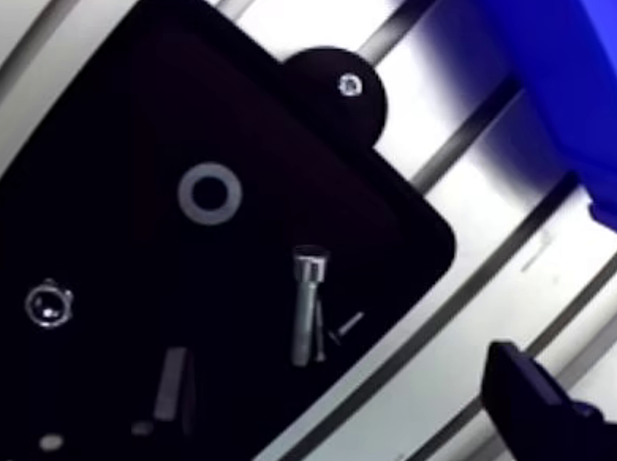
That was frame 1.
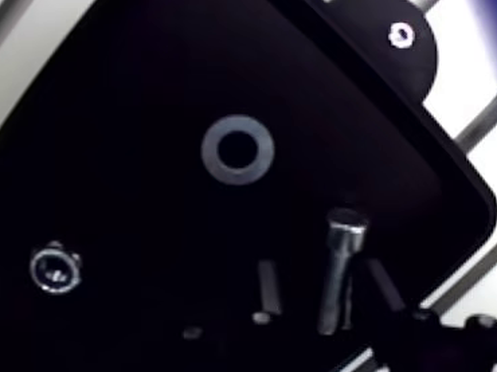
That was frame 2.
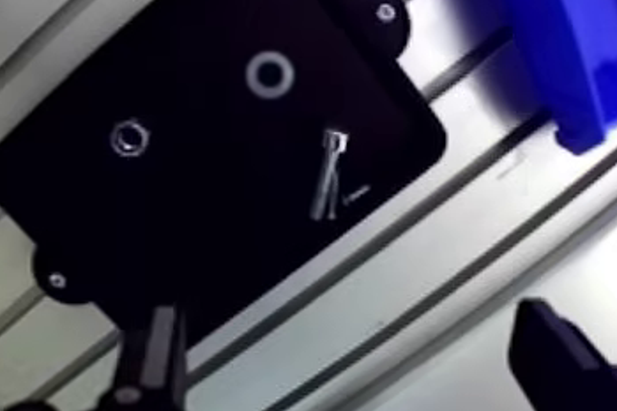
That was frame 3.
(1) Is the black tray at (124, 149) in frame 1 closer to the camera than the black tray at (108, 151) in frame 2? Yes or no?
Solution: no
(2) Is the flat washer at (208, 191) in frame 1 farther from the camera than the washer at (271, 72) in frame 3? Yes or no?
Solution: no
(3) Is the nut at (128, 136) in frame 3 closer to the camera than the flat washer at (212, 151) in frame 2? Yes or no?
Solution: no
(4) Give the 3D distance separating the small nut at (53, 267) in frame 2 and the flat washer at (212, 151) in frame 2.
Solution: about 2.8 in
